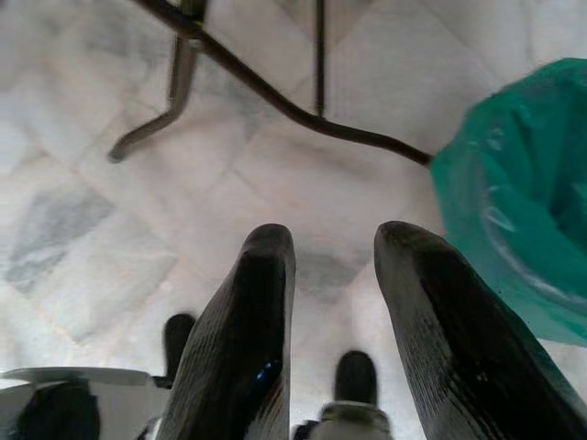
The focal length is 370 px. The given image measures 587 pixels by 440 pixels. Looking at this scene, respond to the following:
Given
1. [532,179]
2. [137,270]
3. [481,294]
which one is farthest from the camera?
[137,270]

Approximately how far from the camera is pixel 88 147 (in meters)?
0.796

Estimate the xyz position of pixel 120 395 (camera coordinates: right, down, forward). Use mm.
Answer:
(-177, 183, 381)

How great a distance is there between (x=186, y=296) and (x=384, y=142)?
441 mm

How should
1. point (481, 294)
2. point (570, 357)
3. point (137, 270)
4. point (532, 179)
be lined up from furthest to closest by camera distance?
point (137, 270), point (570, 357), point (532, 179), point (481, 294)

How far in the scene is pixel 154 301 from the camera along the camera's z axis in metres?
0.684

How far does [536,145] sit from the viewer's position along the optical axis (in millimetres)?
400

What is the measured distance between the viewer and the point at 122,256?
0.712 m

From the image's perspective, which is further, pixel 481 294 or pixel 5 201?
pixel 5 201

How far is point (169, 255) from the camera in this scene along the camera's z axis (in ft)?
2.293

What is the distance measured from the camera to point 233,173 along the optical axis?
71.7 centimetres

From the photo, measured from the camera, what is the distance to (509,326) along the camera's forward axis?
0.199ft

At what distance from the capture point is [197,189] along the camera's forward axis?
28.38 inches

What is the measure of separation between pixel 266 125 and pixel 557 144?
481mm

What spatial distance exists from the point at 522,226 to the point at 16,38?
1.137 meters

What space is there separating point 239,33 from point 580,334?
31.22 inches

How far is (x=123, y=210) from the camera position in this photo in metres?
0.735

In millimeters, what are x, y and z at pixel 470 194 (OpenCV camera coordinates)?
(191, -25, 395)

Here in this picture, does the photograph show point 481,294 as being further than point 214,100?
No

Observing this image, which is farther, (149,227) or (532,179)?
(149,227)

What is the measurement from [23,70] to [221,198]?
62.0 centimetres

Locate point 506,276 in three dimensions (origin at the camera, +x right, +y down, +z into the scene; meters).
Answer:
(0.218, 0.059, 0.375)

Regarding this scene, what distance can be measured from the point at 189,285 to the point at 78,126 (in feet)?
1.501
